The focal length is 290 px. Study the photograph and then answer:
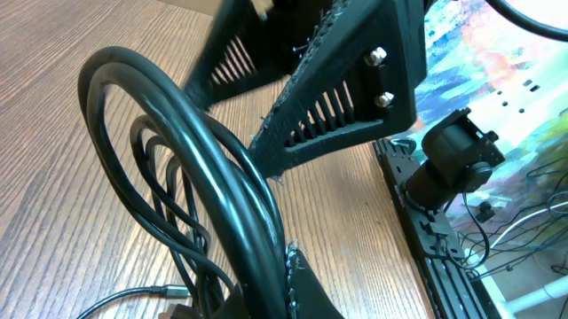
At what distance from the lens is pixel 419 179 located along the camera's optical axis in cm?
42.3

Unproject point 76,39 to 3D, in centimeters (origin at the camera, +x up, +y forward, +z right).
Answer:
(22.1, 52.1, -38.0)

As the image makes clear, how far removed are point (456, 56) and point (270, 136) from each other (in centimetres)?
98.0

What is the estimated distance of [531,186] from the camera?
1.44 metres

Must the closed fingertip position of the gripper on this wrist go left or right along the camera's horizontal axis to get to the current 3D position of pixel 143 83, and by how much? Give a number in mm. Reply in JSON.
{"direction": "left", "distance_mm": 31}

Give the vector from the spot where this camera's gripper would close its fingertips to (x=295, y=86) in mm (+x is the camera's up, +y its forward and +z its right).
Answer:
(61, 13, 5)

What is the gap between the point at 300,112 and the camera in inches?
4.44

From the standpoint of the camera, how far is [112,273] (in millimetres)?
281

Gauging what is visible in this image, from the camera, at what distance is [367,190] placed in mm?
474

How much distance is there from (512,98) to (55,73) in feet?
2.08

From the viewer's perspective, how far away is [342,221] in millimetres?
415

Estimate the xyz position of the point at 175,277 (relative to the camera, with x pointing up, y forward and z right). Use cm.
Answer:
(-12.2, 29.6, -11.3)

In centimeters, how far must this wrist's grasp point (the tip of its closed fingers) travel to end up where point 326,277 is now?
27.9

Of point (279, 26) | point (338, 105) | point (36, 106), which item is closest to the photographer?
point (338, 105)

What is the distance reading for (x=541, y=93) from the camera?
0.31 metres

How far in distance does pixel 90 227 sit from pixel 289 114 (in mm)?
298

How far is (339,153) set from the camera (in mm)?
521

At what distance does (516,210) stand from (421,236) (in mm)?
1584

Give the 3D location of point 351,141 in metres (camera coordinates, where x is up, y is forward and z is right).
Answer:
(0.008, 0.129, 0.030)

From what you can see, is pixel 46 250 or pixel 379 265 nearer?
pixel 46 250

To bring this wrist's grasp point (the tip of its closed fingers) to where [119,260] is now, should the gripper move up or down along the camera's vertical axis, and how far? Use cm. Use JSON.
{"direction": "down", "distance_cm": 6.8}

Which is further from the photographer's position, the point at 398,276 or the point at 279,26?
the point at 398,276

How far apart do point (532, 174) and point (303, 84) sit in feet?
5.74

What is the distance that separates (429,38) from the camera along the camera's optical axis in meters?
0.85

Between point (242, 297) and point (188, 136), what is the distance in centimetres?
3.6

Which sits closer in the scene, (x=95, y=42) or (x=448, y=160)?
(x=448, y=160)

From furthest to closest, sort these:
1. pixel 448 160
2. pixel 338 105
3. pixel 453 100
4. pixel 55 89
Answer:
pixel 453 100, pixel 55 89, pixel 448 160, pixel 338 105
